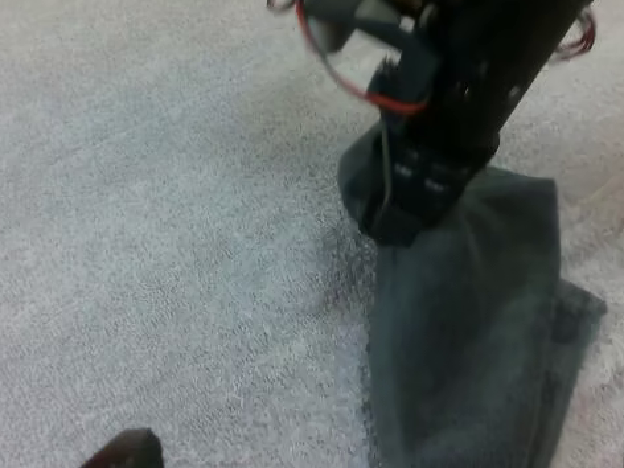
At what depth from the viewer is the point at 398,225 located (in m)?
0.42

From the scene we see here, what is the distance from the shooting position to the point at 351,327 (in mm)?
444

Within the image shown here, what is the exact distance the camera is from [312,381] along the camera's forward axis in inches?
16.84

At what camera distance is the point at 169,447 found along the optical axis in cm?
40.5

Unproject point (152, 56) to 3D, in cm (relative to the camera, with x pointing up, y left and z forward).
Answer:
(11.3, 10.1, 52.1)

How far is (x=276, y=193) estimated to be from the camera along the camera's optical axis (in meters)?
0.48

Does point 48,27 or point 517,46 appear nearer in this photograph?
point 517,46

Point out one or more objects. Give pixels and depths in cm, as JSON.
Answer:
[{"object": "towel", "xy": [469, 352], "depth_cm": 44.0}]

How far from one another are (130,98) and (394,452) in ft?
0.87

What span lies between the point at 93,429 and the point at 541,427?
0.23 metres

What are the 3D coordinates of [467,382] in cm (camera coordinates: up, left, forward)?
(-8.0, -8.4, 43.1)

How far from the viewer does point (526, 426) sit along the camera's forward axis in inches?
16.51

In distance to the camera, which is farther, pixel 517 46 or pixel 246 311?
pixel 246 311

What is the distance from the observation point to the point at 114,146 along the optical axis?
0.49 meters

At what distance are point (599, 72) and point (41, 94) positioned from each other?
14.41 inches

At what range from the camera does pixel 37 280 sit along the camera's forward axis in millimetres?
441

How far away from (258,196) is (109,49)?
5.55 inches
